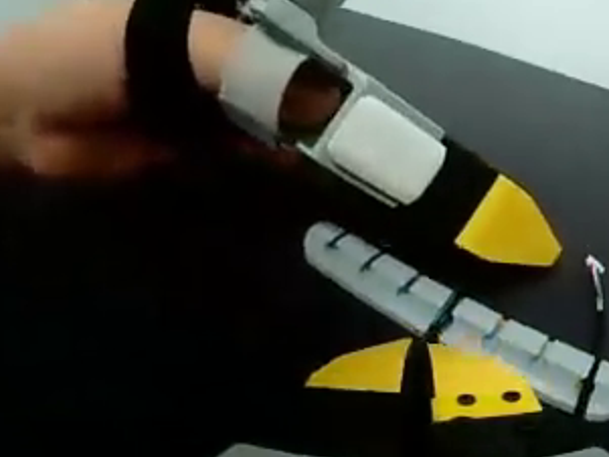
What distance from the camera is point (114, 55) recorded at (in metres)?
0.121

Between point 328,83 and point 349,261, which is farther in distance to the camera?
point 349,261

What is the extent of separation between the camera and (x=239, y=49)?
0.107 m

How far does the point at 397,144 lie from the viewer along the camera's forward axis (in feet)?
0.363

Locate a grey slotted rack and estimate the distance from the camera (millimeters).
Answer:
(460,316), 127 millimeters

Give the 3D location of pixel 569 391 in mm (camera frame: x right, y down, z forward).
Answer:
(73, 53, 103)

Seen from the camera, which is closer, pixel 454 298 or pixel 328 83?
pixel 328 83

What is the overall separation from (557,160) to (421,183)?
0.553ft

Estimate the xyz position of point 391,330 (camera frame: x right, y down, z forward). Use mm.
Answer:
(27, 34, 136)

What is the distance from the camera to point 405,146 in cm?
11.1

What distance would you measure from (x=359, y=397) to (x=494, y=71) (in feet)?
1.347

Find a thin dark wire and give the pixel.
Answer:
[597,342]

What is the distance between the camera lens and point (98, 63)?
0.121m

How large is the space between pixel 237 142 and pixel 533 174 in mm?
162

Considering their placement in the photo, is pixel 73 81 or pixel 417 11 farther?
pixel 417 11

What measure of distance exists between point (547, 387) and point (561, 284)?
0.055 metres

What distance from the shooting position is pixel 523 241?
132mm

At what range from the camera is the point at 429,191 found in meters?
0.119

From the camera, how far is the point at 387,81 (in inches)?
13.55
